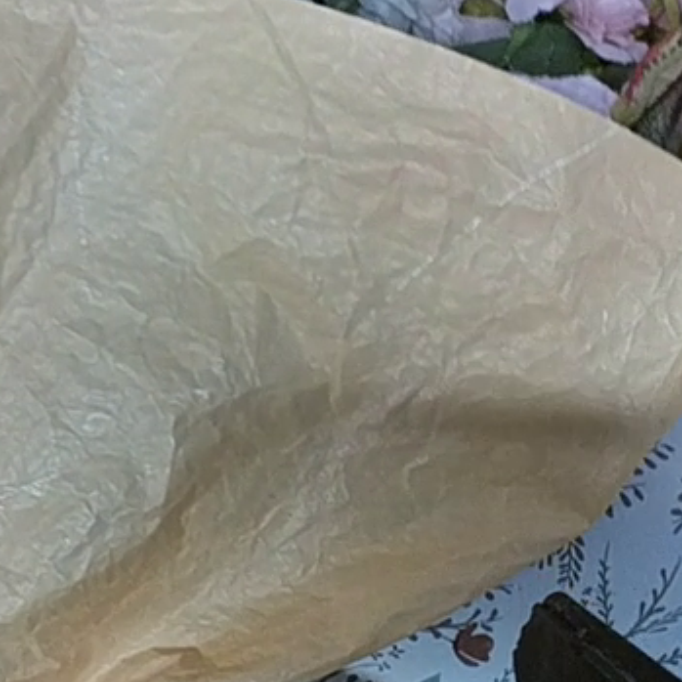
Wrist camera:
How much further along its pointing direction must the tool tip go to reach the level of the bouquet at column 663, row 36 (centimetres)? 12.0
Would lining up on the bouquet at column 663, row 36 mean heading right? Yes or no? Yes.
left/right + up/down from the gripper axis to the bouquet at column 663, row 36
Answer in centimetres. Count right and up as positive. 12.7, 9.2
